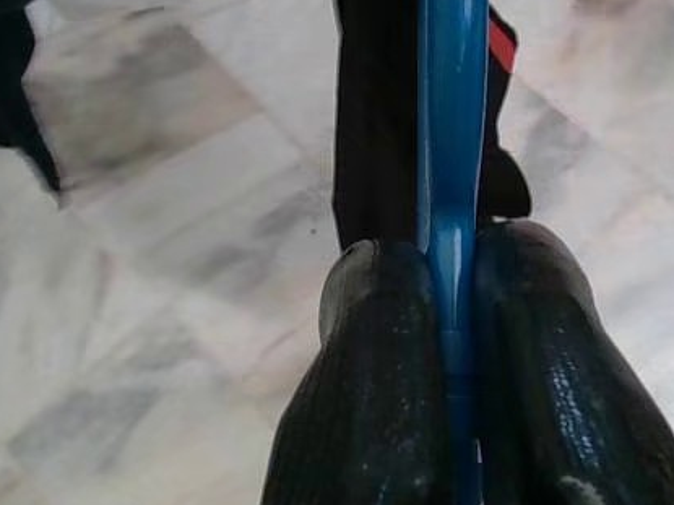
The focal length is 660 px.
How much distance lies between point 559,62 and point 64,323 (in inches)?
32.04

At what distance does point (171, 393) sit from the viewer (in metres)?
0.884

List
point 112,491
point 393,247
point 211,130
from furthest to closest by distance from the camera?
point 211,130 > point 112,491 > point 393,247

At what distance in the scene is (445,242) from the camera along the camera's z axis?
9.1cm

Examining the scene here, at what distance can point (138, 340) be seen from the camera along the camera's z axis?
3.017 ft

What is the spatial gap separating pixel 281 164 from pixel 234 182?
73 millimetres

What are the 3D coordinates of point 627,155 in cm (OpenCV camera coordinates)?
(41.8, -14.0, 90.6)

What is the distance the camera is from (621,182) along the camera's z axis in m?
0.894

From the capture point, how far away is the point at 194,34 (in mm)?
1094

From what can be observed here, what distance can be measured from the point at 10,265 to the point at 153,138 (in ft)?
0.888

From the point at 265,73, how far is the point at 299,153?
0.523 feet

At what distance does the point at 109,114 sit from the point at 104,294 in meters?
0.297

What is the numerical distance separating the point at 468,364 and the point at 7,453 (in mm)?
955

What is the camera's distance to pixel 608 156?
35.80 inches

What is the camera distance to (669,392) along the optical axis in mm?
788

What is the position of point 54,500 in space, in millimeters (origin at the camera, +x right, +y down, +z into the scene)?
(-347, 307, 866)

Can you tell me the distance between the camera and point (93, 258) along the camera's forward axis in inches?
38.41

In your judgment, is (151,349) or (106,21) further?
(106,21)

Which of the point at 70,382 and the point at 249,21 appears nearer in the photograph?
the point at 70,382

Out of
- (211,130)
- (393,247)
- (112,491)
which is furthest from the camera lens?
(211,130)

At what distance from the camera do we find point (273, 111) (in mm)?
1010

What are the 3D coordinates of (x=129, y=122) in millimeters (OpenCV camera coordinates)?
(-318, -202, 1049)

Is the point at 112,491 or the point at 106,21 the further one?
the point at 106,21
